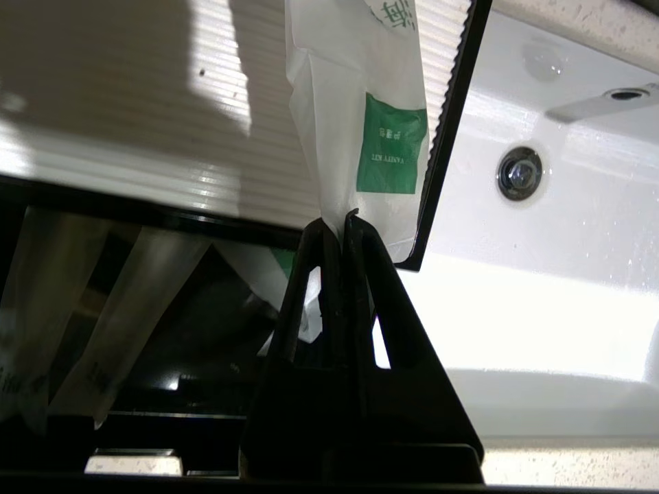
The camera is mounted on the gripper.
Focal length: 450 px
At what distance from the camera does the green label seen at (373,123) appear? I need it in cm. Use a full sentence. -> The distance from the camera to the green label seen at (373,123) is 13.8cm.
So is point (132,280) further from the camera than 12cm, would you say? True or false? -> true
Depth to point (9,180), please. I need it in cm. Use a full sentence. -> The estimated depth of point (9,180) from the camera is 15.2cm.
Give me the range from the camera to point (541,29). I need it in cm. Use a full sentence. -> Relative to the camera, point (541,29) sits at a depth of 31.7cm.
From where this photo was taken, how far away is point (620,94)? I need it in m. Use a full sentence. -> The camera sees point (620,94) at a depth of 0.397m.
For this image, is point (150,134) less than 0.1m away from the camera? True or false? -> false
